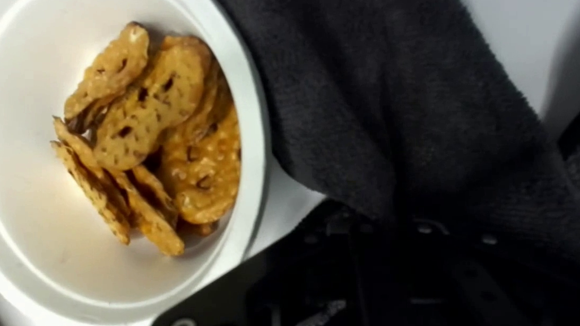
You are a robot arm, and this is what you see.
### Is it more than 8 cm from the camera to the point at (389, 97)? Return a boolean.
True

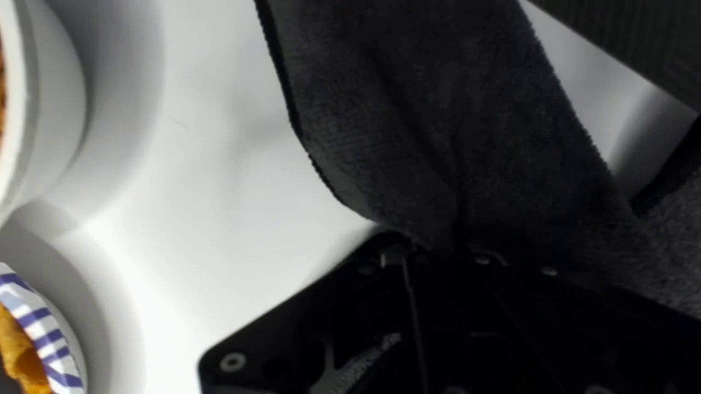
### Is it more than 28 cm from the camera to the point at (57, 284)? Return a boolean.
False

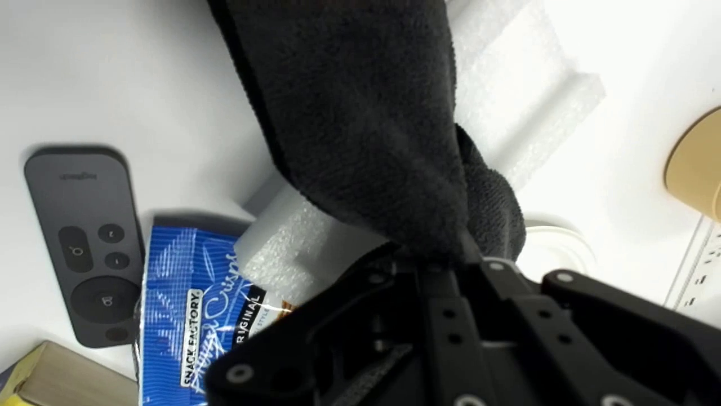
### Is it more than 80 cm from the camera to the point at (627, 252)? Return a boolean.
False

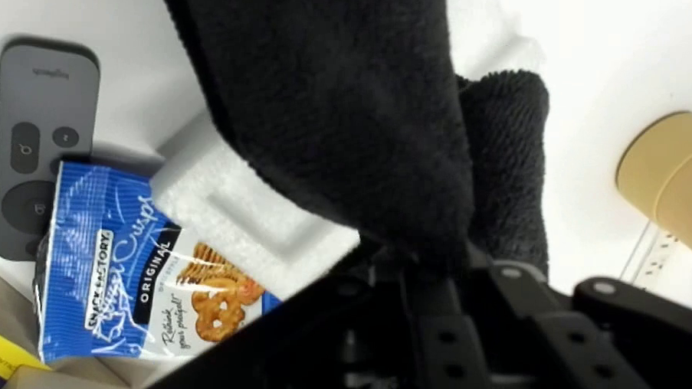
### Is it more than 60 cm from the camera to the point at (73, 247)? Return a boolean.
False

